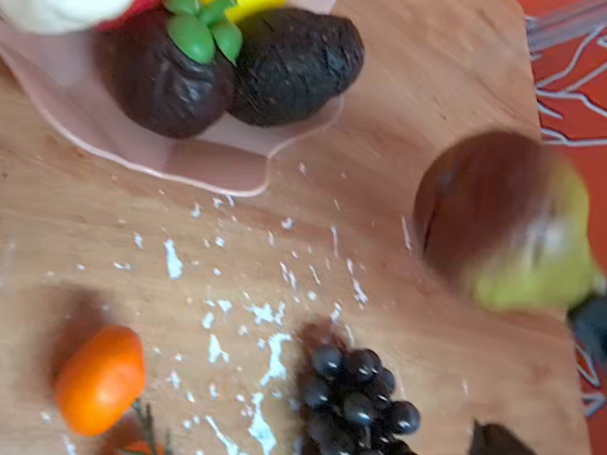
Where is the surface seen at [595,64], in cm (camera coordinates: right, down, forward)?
(42.5, -23.5, 87.2)

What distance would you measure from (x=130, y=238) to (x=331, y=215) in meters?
0.179

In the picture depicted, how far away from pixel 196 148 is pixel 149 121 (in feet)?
0.096

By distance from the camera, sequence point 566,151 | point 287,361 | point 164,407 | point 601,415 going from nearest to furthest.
point 164,407, point 287,361, point 601,415, point 566,151

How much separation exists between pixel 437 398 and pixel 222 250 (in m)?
0.253

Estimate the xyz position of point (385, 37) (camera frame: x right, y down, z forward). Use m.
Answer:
(0.077, -0.175, 0.527)

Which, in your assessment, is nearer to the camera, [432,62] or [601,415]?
[432,62]

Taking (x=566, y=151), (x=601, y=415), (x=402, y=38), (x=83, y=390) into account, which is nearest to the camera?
(x=83, y=390)

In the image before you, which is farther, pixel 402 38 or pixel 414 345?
pixel 402 38

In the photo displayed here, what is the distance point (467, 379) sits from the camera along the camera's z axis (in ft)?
1.764

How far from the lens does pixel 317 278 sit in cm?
39.6

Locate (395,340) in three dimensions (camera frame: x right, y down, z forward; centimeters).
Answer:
(6.8, 7.9, 46.0)

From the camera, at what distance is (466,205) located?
182mm

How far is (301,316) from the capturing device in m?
0.376

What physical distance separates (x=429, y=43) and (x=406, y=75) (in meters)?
0.077

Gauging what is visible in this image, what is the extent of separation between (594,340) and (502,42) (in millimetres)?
660

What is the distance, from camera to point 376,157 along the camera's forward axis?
48.1 cm

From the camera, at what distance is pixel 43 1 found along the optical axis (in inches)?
6.65

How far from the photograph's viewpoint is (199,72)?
23.8cm

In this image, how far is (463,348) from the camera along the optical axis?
54.1 cm

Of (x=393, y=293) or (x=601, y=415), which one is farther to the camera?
(x=601, y=415)

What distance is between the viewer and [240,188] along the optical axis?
252mm

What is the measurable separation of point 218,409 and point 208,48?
0.616 feet
